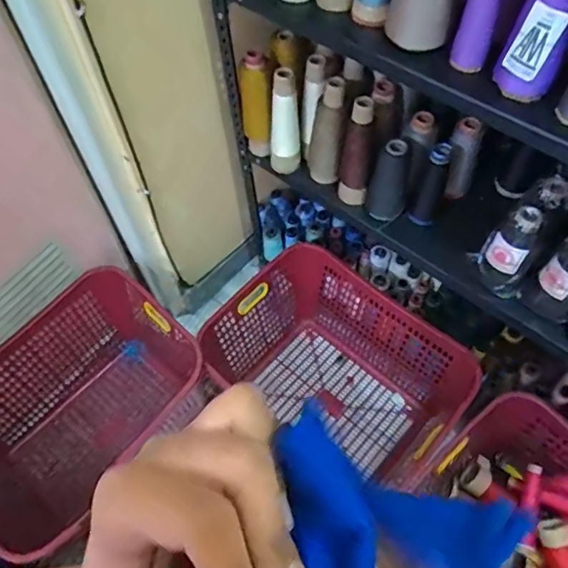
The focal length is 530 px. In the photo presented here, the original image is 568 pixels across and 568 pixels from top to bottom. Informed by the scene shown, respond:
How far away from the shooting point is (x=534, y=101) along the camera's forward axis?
2.331 ft

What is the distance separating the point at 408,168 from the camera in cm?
101.6

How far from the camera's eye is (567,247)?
82.8cm

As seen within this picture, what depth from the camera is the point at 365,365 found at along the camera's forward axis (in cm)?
142.5

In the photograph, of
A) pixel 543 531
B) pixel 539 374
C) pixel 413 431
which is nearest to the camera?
pixel 543 531

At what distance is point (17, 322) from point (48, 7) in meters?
0.751

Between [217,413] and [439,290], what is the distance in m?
1.223

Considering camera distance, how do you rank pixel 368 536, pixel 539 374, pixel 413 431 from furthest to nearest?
1. pixel 413 431
2. pixel 539 374
3. pixel 368 536

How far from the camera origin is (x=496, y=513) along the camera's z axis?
253 millimetres

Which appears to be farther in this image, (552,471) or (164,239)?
(164,239)

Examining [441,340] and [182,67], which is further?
[441,340]

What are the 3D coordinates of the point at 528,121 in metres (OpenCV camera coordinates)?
(0.347, -0.230, 0.757)

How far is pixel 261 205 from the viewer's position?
1463 mm

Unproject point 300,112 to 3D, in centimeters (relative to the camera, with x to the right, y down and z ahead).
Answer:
(3.2, -34.5, 107.5)

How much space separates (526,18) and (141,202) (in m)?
0.815

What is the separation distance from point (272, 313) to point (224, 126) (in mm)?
474

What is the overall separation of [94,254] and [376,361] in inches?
30.59

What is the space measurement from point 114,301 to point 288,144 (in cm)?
60.9

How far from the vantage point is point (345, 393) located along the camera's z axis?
4.644 feet

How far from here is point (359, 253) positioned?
4.552 feet

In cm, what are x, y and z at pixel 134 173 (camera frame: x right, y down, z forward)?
(-30.3, -22.3, 107.8)

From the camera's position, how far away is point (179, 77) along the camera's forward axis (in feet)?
3.553

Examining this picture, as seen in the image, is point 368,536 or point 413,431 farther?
point 413,431
